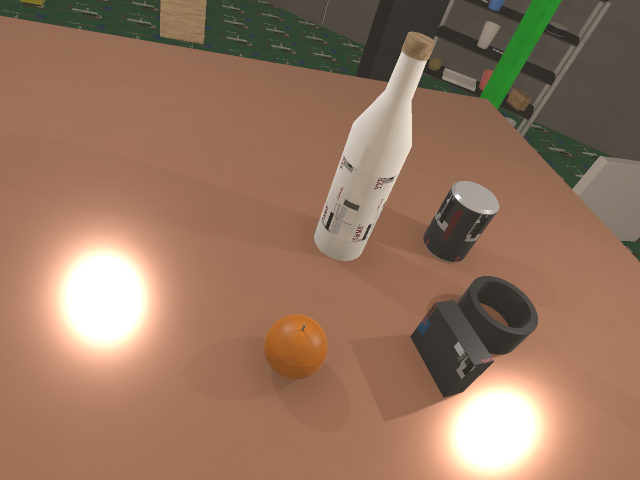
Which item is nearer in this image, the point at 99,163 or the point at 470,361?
the point at 470,361

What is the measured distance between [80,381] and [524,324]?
1.726ft

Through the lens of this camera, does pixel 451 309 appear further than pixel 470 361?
Yes

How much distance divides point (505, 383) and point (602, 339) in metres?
0.22

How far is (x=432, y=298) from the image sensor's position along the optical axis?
0.61m

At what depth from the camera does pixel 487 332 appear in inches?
21.46

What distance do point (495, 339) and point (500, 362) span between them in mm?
37

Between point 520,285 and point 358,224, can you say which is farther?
point 520,285

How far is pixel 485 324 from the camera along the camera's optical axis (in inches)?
21.34

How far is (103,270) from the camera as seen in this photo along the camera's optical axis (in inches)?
19.74

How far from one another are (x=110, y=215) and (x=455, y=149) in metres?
0.72

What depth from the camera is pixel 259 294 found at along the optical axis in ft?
1.76

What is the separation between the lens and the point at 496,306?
0.62 m

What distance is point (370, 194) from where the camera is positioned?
1.748 ft

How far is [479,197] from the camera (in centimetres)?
62.2

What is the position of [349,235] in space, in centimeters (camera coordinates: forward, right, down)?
(58.1, 4.0, -0.6)

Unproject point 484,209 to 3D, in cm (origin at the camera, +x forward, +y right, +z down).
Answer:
(60.2, 23.1, -4.3)
